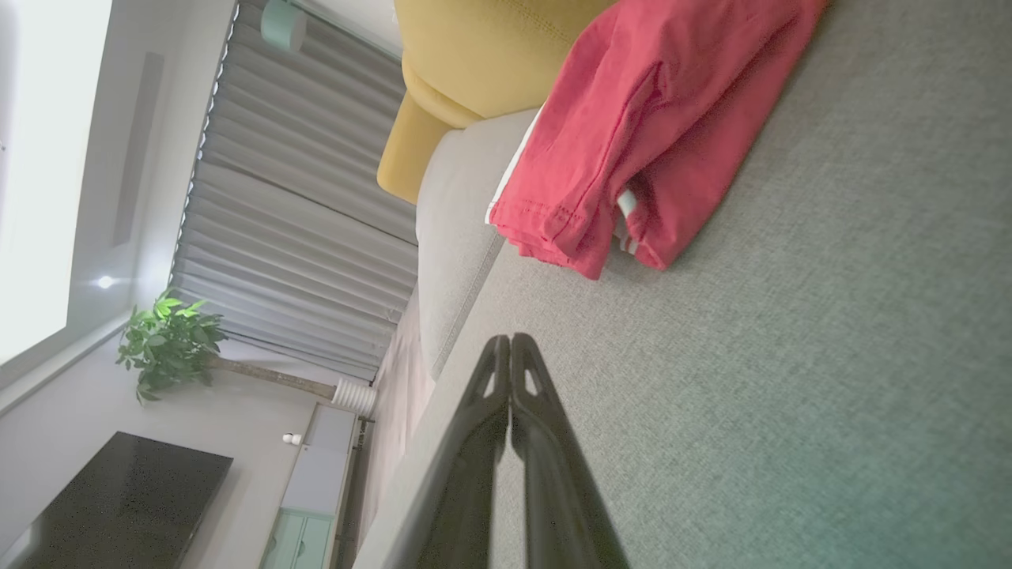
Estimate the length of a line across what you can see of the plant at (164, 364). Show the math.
True size ~ 79.8 cm
Opposite edges: (152, 400), (185, 303)
Apparent size = sqrt((185 - 152)**2 + (400 - 303)**2) = 102 px
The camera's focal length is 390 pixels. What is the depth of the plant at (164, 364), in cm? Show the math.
Distance from the camera = focal length * true size / apparent size = 390 * 79.8 / 102 = 305.1 cm
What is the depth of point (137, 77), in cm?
244.2
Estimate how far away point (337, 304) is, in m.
3.991
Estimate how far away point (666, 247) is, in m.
0.177
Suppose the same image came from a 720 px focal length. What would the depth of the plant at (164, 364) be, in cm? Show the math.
Distance from the camera = focal length * true size / apparent size = 720 * 79.8 / 102 = 563.3 cm
